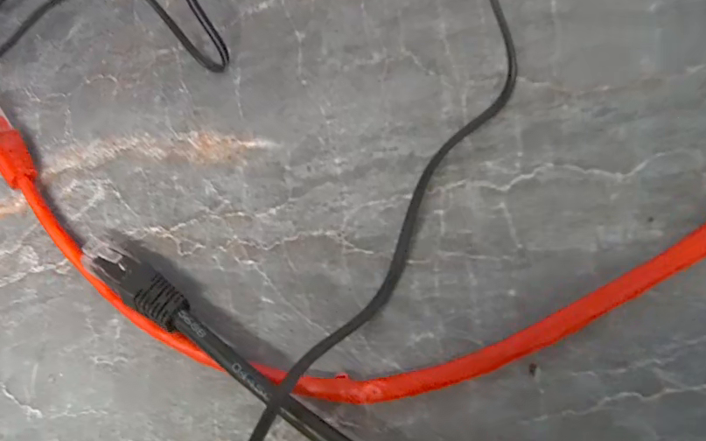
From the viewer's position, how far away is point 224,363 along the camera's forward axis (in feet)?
0.551

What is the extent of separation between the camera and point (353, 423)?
0.555 feet

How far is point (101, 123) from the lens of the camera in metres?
0.213

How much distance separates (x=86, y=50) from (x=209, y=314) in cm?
11.8

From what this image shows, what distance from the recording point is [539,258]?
174 millimetres

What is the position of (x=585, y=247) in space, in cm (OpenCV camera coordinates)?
(5.6, 0.7, 17.3)

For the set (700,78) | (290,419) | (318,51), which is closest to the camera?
(290,419)

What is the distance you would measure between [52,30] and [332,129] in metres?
0.133

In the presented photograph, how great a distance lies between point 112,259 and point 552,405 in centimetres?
13.2

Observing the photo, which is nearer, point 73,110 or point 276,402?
point 276,402

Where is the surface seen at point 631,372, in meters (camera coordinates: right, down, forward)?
(0.063, 0.035, 0.163)

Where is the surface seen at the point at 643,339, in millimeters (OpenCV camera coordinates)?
(66, 28, 165)

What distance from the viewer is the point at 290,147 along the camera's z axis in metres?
0.196

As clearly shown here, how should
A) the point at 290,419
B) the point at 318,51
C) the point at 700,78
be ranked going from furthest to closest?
the point at 318,51 → the point at 700,78 → the point at 290,419

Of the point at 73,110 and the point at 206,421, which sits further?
the point at 73,110

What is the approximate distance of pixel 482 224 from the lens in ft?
0.588

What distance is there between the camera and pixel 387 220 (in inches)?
7.23

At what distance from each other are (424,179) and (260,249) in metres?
0.052

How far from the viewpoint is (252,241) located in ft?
0.620

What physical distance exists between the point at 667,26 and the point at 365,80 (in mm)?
76

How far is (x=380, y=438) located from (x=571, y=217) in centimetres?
7.4

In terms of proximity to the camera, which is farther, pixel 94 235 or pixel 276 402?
pixel 94 235

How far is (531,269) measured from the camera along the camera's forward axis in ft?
0.570
